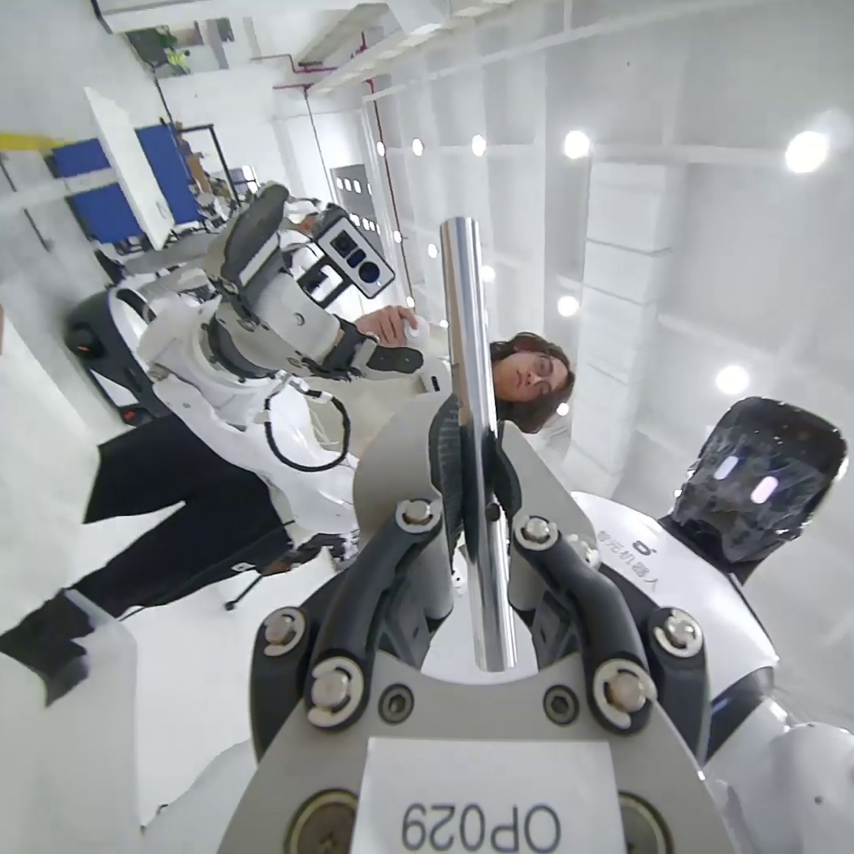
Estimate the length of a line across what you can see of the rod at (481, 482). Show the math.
True size ≈ 14.8 cm
Edge pixels: (458, 216), (498, 670)
Size in the image = sqrt((498 - 458)^2 + (670 - 216)^2) = 456 px
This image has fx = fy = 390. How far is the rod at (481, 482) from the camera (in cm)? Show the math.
Distance = focal length * true size / size in the image = 390 * 14.8 / 456 = 12.7 cm
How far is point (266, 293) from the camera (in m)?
0.238
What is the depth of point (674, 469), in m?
4.386
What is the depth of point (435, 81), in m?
4.818
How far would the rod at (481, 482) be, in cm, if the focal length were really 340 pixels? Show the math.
Distance = focal length * true size / size in the image = 340 * 14.8 / 456 = 11.0 cm
